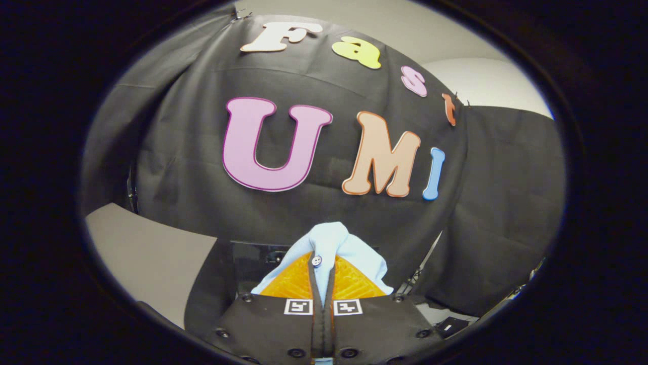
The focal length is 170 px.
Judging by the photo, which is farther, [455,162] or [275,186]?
[455,162]

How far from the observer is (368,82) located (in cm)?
46.1

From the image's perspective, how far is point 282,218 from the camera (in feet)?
1.62

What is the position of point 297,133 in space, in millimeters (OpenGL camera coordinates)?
(-87, 179, -437)

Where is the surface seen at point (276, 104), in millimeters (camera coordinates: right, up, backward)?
(-148, 278, -400)

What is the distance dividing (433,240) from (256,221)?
92.2 centimetres

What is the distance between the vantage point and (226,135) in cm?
38.5

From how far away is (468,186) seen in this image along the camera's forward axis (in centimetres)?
73.4

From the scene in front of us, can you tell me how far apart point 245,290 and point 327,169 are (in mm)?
447

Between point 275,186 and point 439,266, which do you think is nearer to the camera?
point 275,186

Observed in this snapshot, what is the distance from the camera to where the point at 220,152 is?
395 mm

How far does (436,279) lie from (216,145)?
4.732ft

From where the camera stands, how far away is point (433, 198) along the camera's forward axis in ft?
2.29

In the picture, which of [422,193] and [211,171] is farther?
[422,193]

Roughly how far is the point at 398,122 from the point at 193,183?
736mm

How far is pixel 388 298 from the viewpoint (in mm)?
64

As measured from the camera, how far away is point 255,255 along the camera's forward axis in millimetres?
293
